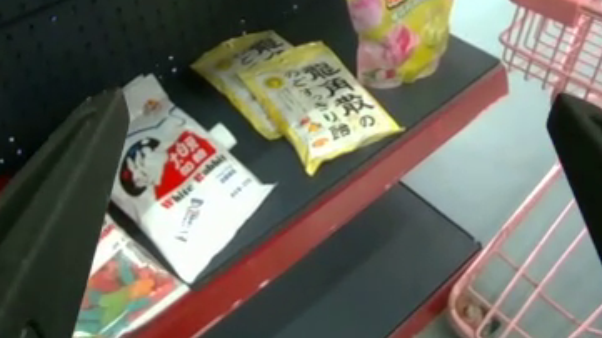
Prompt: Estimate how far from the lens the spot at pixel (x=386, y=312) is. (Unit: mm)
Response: 893

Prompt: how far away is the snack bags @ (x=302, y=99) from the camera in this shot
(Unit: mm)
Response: 660

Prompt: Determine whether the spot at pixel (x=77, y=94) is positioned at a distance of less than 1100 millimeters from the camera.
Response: yes

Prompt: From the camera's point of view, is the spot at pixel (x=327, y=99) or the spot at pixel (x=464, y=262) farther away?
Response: spot at pixel (x=464, y=262)

